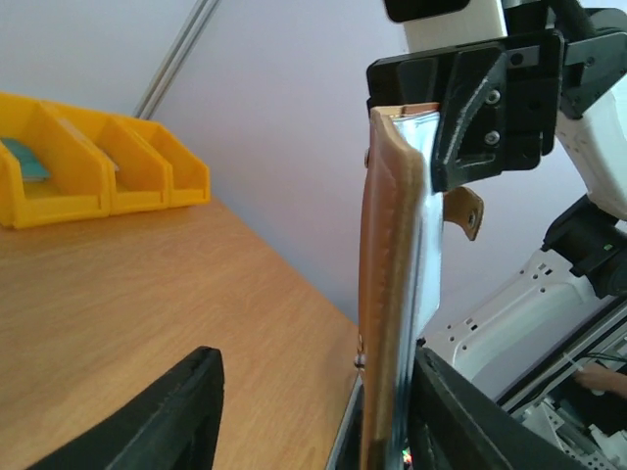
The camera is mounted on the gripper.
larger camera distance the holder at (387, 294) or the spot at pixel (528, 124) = spot at pixel (528, 124)
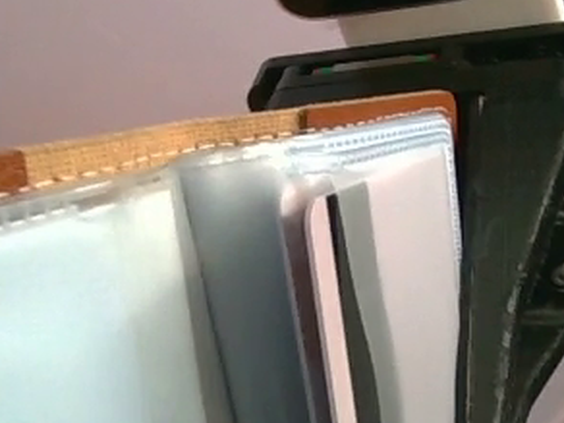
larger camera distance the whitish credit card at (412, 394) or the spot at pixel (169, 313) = whitish credit card at (412, 394)
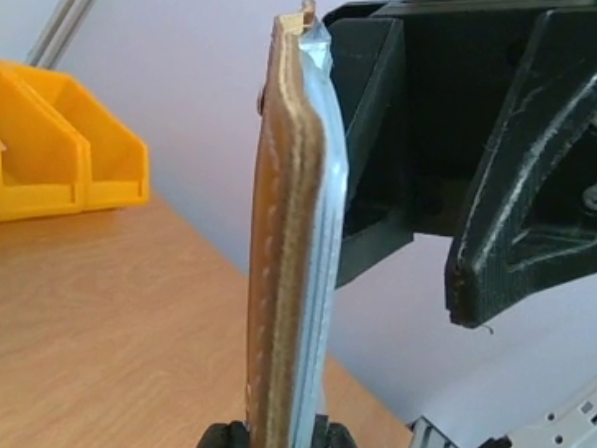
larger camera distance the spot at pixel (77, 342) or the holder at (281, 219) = spot at pixel (77, 342)
